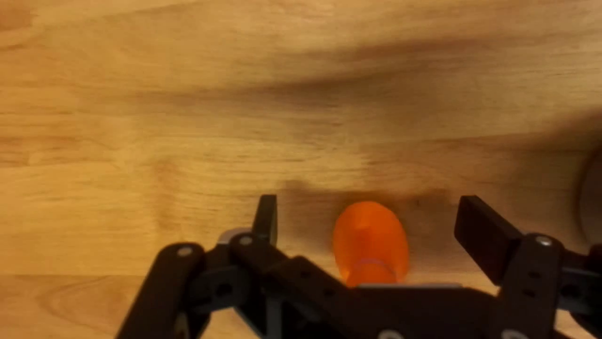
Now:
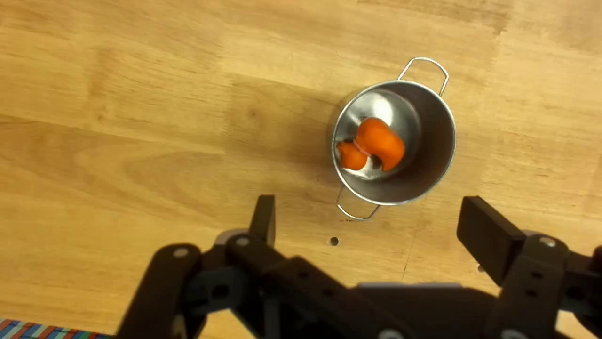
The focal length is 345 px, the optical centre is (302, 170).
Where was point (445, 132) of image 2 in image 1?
out of view
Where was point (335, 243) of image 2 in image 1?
out of view
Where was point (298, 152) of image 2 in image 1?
hidden
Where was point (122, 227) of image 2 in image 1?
out of view
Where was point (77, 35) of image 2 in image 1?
[120, 150]
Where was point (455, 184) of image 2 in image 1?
out of view
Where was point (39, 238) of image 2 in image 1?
out of view
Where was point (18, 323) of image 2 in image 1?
out of view
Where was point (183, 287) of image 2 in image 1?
on the gripper
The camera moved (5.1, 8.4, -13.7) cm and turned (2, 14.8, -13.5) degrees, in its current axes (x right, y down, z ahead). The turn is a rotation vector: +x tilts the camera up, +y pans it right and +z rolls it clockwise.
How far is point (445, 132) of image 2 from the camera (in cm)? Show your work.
In image 1: out of view, so can't triangulate
Depth by eye ≈ 27.0 cm
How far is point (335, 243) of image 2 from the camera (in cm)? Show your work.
In image 1: out of view, so can't triangulate
Depth by eye ≈ 35.3 cm
